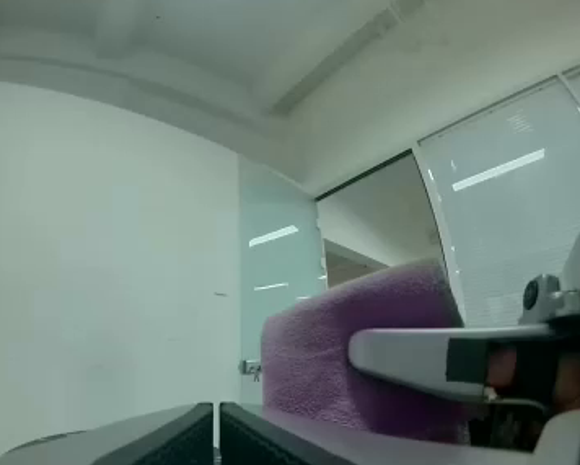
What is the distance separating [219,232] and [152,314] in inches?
25.46

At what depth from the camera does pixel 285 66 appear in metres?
2.396

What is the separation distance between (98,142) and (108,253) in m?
0.665

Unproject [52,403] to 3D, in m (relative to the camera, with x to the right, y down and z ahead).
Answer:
(-0.916, 0.662, 0.519)

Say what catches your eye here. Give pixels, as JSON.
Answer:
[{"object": "purple cloth", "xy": [347, 356]}]

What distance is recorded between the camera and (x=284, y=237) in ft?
6.048

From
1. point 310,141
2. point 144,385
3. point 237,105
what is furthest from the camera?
point 310,141

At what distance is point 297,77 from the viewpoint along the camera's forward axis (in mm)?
2494

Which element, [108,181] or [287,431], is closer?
[287,431]

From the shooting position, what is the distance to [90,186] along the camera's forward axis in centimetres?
99.4

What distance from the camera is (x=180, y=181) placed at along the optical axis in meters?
1.397

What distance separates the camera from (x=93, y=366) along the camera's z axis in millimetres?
714

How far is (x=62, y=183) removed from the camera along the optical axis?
2.927ft

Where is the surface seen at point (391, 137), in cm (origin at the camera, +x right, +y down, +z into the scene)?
(84.6, -78.0, 207.2)

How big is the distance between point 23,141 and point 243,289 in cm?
150.8

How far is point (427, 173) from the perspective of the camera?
5.887 ft

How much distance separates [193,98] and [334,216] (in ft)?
5.687

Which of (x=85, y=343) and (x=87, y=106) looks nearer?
(x=85, y=343)
